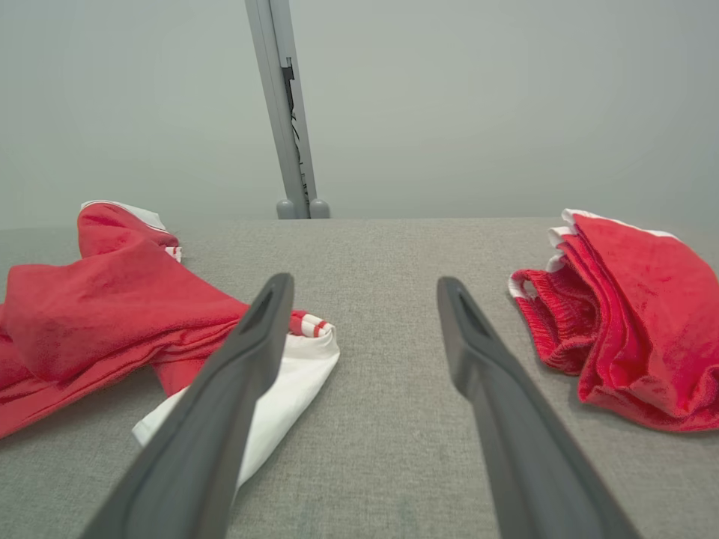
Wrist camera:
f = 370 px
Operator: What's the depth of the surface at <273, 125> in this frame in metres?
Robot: 0.662
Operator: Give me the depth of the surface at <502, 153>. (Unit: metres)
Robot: 0.633
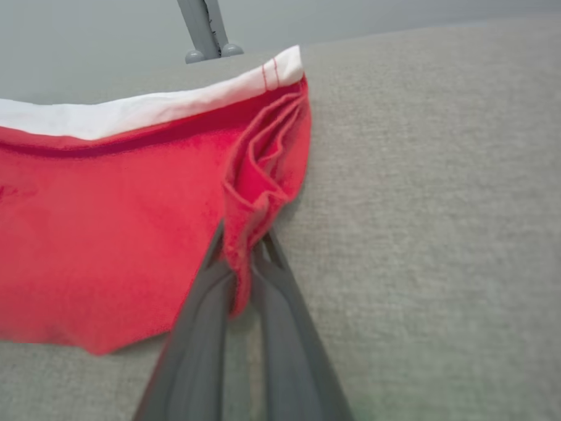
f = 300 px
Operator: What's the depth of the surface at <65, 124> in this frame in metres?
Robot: 0.160
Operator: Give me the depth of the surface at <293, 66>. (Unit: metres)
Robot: 0.139
